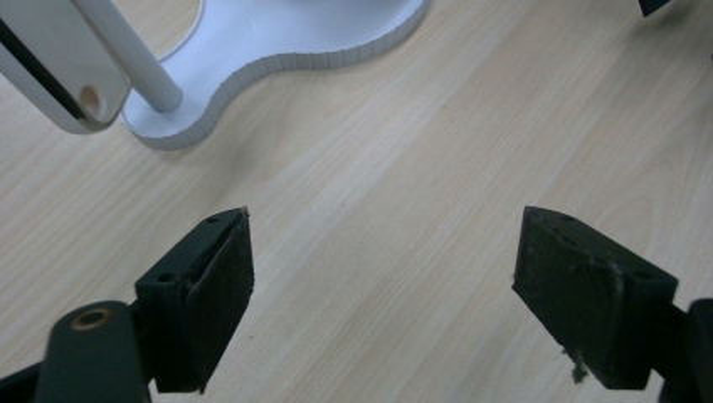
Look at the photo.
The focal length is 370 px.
camera-nearest of the spot at column 567, row 227 and the spot at column 138, row 207	the spot at column 567, row 227
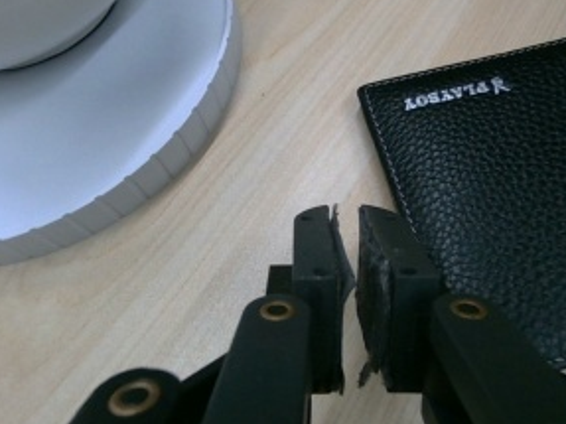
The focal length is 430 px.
camera-nearest of the spot at column 24, row 198 and the spot at column 324, row 8	the spot at column 24, row 198
